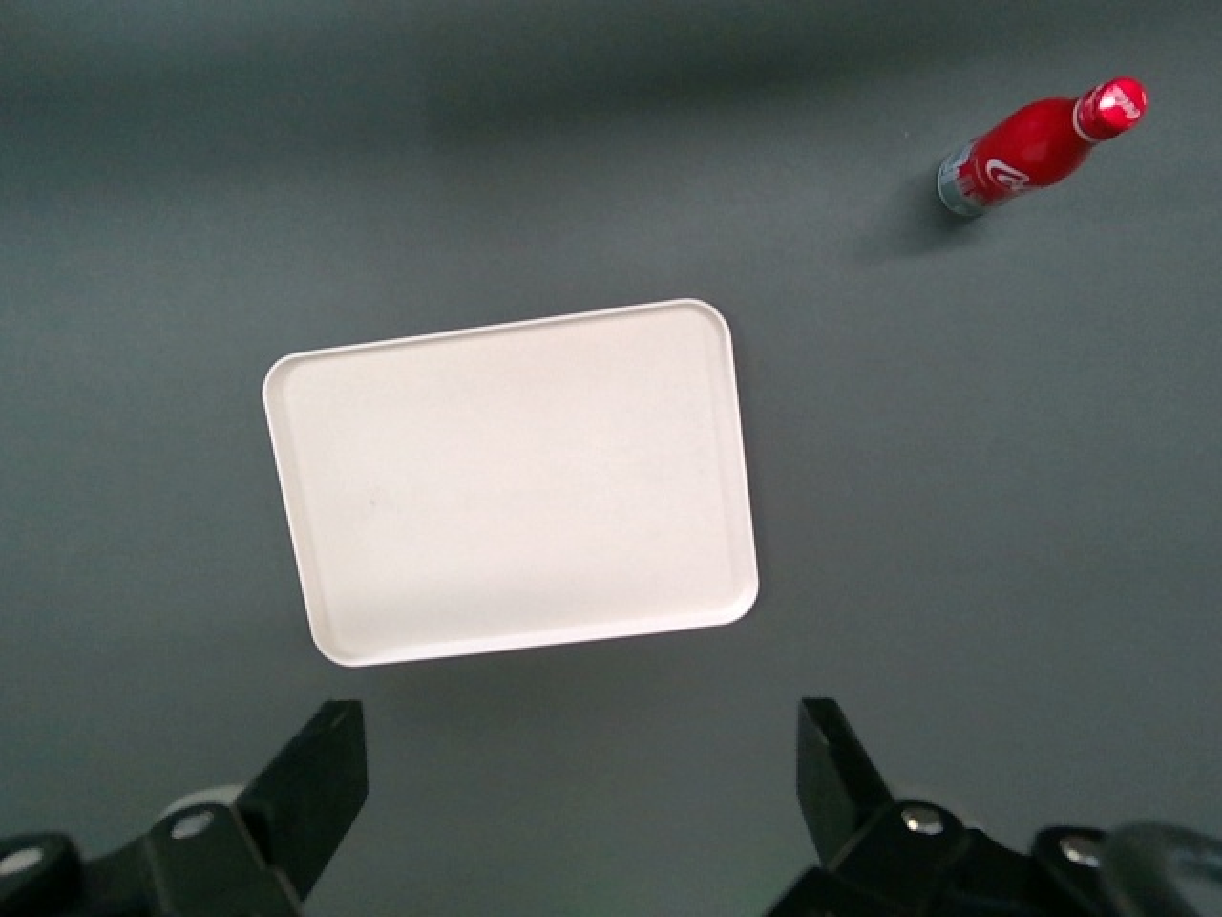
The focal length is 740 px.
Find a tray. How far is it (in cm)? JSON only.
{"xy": [512, 480], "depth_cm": 60.3}
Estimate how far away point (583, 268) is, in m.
0.579
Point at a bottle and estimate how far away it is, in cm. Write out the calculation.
Position in the image: (1041, 151)
Opposite edges: (1018, 109), (1064, 178)
Apparent size = √((1064 - 1018)² + (178 - 109)²) = 83 px
Real size ≈ 5.1 cm
Depth = focal length · real size / apparent size = 740 · 5.1 / 83 = 45.5 cm
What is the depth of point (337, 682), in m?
0.633
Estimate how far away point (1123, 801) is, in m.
0.632
